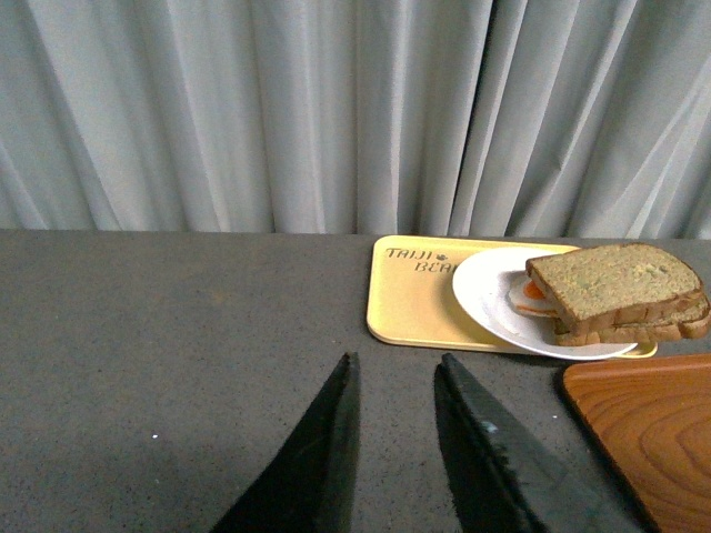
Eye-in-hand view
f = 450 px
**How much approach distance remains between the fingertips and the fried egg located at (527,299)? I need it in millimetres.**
344 millimetres

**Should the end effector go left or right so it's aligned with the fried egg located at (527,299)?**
right

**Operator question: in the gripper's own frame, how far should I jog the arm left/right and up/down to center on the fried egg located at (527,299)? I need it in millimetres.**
right by 188 millimetres, down by 209 millimetres

